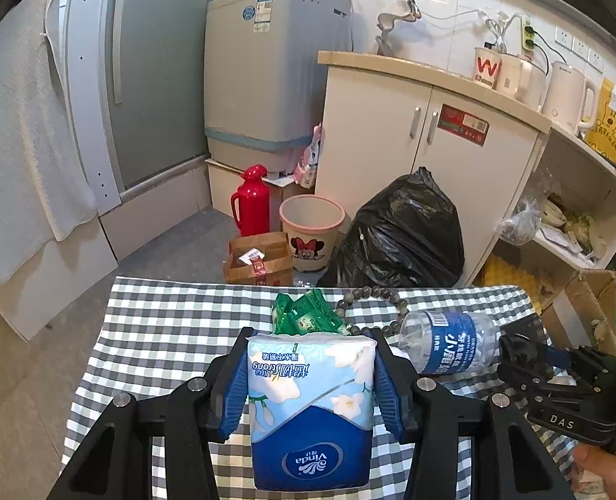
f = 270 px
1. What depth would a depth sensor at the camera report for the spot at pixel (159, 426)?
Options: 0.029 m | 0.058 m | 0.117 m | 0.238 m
0.058 m
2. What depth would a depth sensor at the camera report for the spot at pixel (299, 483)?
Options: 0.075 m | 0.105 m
0.075 m
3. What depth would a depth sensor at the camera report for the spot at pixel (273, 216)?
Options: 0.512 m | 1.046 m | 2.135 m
1.046 m
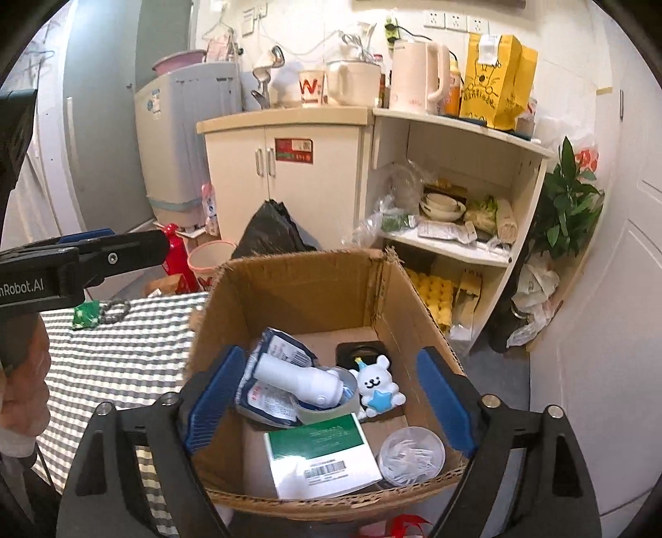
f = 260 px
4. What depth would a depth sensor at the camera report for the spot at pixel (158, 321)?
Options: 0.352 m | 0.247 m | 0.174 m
0.352 m
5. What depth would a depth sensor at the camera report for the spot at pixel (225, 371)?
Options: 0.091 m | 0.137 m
0.091 m
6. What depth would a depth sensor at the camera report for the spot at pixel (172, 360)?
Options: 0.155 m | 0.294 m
0.294 m
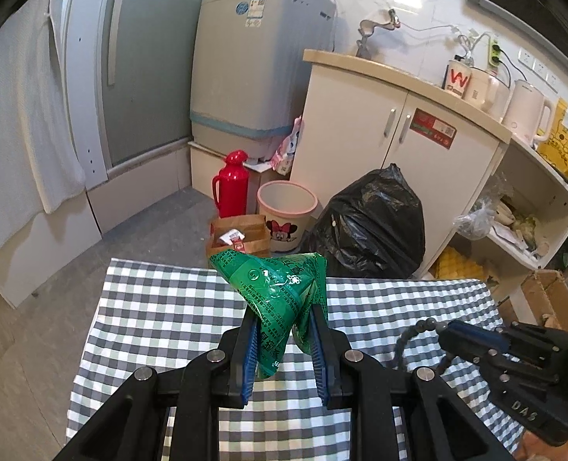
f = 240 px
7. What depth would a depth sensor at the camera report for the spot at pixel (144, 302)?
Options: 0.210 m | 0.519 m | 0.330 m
0.210 m
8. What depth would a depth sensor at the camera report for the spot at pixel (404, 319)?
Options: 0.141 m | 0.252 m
0.252 m
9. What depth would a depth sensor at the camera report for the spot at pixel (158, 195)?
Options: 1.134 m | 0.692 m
1.134 m
